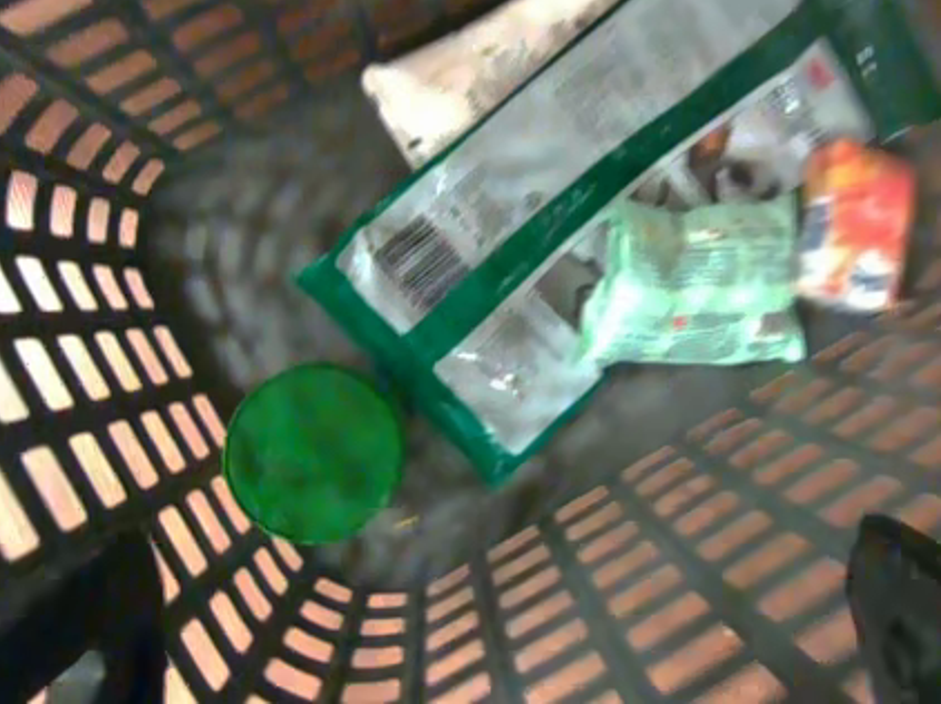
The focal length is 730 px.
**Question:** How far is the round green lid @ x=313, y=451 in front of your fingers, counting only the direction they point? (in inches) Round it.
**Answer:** Looks like 6 in.

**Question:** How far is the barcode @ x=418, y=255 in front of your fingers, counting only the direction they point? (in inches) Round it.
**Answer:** Looks like 9 in.

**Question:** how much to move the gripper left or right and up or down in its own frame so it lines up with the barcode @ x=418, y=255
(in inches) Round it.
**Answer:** You'd move 2 in to the left and 2 in down.

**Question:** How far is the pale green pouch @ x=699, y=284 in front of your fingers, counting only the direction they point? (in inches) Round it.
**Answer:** Looks like 9 in.

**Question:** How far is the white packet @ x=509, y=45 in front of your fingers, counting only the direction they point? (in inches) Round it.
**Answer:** Looks like 11 in.

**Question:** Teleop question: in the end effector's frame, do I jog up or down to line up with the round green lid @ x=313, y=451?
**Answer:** Go down.

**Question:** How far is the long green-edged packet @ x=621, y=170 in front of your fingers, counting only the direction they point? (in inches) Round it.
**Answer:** Looks like 10 in.

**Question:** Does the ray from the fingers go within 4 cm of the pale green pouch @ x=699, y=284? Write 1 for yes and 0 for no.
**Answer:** 0

